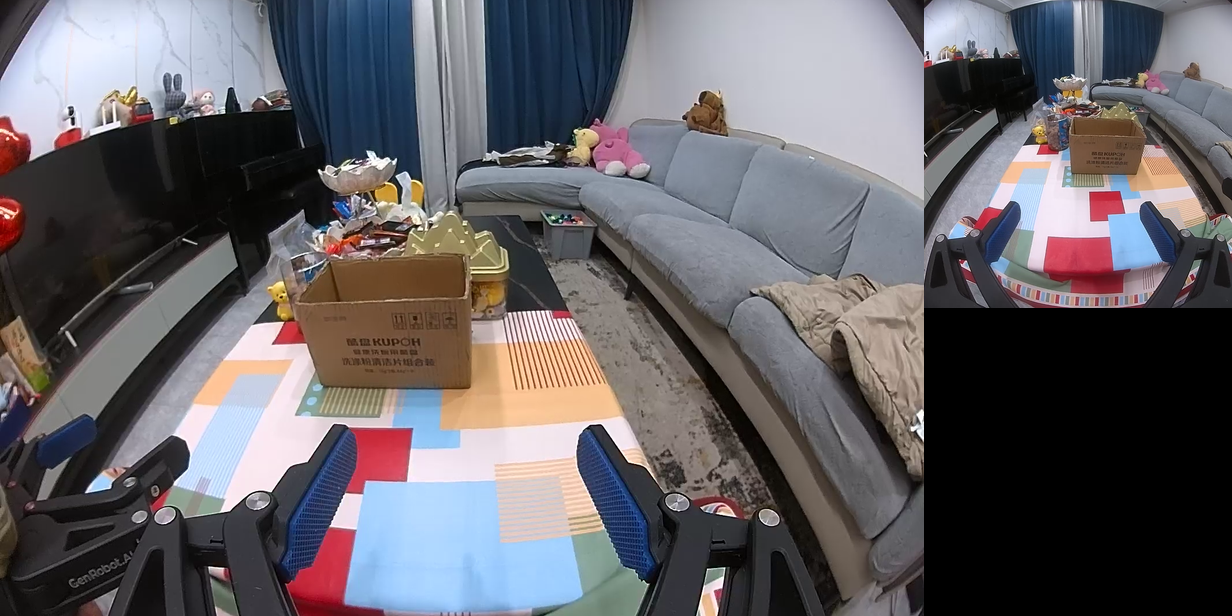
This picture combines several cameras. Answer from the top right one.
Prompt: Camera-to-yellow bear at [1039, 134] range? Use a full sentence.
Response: The z-distance from the camera to the yellow bear at [1039, 134] is 0.66m.

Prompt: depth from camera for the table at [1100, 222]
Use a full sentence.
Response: Looking through the camera, the table at [1100, 222] is about 0.34m away.

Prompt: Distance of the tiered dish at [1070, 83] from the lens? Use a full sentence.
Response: From the viewpoint of this photo, the tiered dish at [1070, 83] is 0.70m away.

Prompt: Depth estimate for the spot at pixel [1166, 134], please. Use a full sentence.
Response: Measured from the camera, the spot at pixel [1166, 134] is 1.49m away.

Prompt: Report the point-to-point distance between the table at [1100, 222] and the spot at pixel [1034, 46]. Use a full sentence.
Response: In the real scene, the table at [1100, 222] and the spot at pixel [1034, 46] are separated by 2.99m, point to point.

